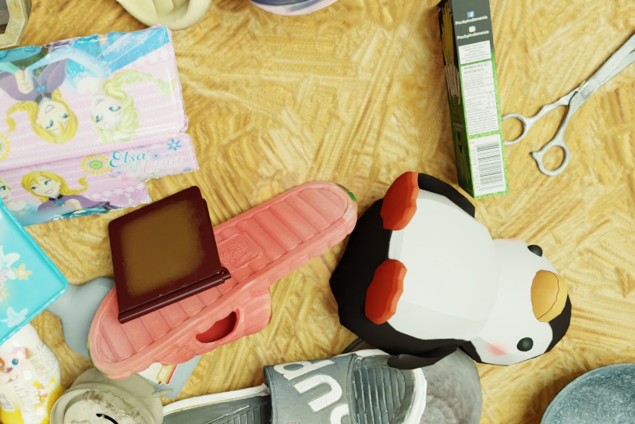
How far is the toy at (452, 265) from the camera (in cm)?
59.1
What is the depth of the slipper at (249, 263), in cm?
58.4
